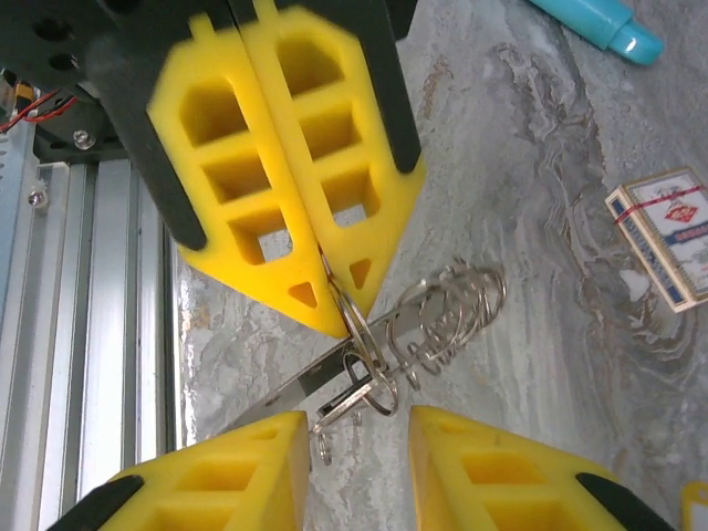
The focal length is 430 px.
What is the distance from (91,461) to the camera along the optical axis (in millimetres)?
227

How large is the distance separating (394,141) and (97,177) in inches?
11.30

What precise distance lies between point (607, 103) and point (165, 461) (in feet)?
1.297

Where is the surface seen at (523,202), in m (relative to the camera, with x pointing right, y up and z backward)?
(0.118, 0.044, -0.302)

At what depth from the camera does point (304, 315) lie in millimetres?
90

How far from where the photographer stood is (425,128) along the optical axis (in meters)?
0.325

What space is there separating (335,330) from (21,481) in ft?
0.767

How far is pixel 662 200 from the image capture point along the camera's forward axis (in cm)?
28.5

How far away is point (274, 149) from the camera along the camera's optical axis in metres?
0.080

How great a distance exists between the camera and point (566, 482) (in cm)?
6.1

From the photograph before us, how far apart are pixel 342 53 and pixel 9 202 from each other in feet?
1.012

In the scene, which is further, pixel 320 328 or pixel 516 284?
pixel 516 284

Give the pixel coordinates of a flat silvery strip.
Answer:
(299, 387)

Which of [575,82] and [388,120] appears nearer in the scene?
[388,120]

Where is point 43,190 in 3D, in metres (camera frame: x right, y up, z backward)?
(-0.209, 0.050, -0.287)

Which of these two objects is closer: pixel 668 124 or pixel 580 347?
pixel 580 347

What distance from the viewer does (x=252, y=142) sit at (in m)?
0.079

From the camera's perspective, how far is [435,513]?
6.8cm
